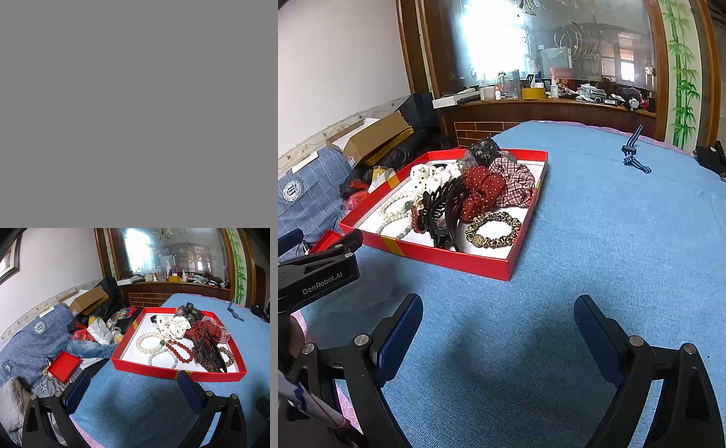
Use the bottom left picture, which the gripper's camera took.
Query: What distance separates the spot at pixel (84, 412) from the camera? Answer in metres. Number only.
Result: 0.128
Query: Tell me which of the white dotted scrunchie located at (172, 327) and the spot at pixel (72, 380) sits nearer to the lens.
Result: white dotted scrunchie located at (172, 327)
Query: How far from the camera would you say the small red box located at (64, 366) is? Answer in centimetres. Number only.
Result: 66.0
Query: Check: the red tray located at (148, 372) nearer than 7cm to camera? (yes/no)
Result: No
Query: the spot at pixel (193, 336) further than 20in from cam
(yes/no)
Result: No
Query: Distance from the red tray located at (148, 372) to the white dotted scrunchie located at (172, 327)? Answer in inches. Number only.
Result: 5.0
